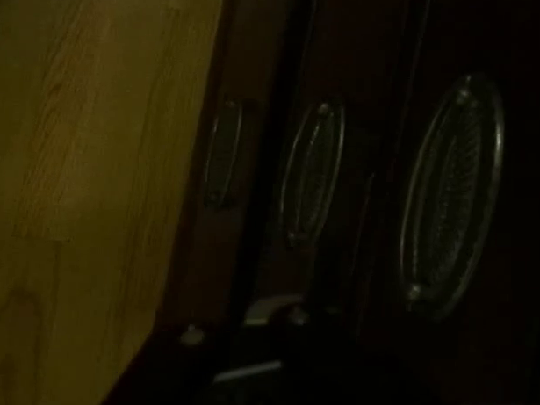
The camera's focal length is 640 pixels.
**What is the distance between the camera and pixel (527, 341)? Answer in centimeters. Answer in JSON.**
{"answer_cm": 21.0}

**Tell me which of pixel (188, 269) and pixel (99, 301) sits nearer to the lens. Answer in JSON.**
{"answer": "pixel (188, 269)"}

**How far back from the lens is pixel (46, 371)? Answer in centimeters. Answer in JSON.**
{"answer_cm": 83.4}

